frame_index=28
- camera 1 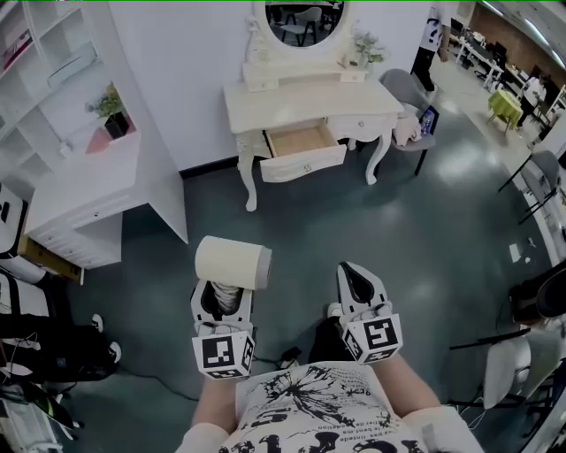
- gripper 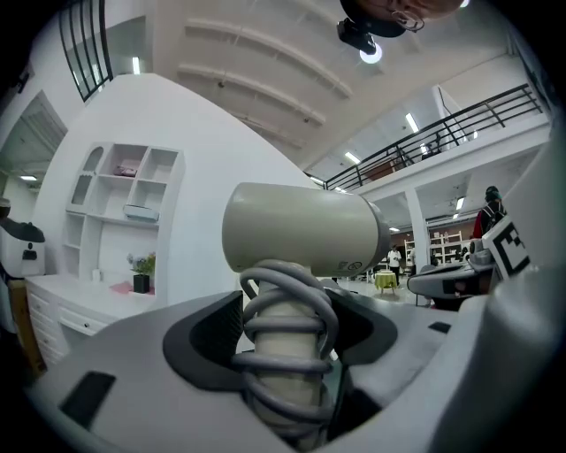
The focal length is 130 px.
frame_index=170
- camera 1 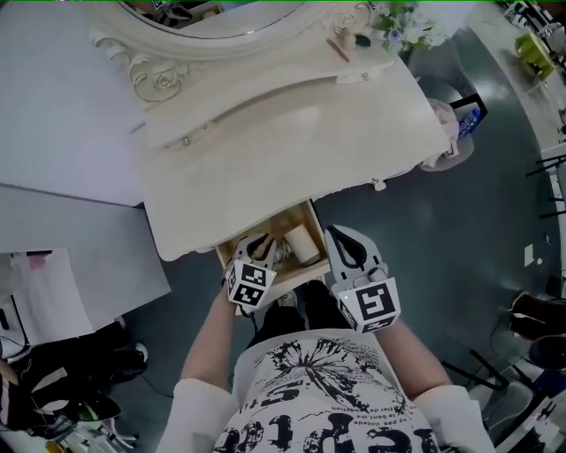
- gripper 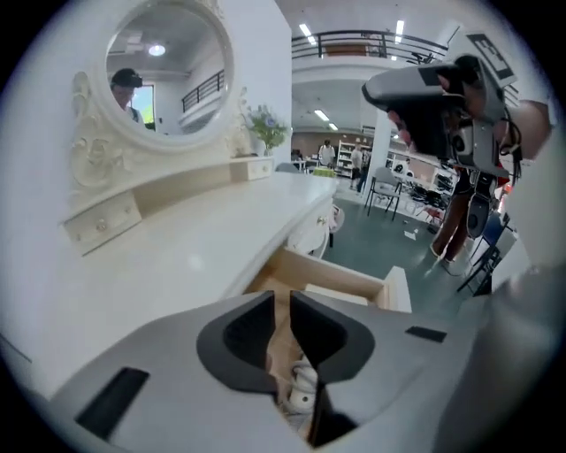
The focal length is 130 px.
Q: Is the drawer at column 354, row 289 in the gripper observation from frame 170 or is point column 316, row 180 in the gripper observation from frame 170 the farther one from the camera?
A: Point column 316, row 180 in the gripper observation from frame 170.
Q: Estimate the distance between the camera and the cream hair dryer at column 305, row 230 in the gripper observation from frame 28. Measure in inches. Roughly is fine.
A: 4 inches.
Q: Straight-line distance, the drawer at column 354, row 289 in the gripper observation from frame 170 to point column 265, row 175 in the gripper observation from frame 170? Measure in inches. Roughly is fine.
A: 21 inches.
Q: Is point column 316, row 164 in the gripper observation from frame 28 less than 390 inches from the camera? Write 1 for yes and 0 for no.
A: 1
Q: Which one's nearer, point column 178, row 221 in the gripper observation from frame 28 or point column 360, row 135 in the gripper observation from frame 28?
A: Point column 178, row 221 in the gripper observation from frame 28.
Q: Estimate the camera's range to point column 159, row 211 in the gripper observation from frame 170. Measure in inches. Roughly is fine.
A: 11 inches.
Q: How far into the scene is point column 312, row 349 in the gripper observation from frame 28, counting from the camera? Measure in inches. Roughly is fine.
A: 3 inches.
